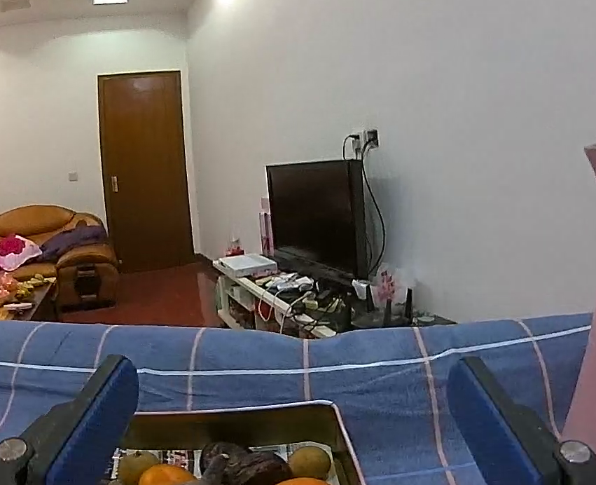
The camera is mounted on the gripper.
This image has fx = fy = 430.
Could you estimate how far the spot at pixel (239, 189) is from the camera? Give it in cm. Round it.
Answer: 314 centimeters from the camera.
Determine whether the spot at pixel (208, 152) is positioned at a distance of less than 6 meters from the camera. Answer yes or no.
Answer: yes
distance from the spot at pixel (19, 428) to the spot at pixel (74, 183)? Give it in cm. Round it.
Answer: About 414 centimeters, straight-line.
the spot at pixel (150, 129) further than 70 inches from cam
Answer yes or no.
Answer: yes
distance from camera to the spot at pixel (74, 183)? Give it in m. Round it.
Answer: The camera is 3.84 meters from the spot at pixel (74, 183).
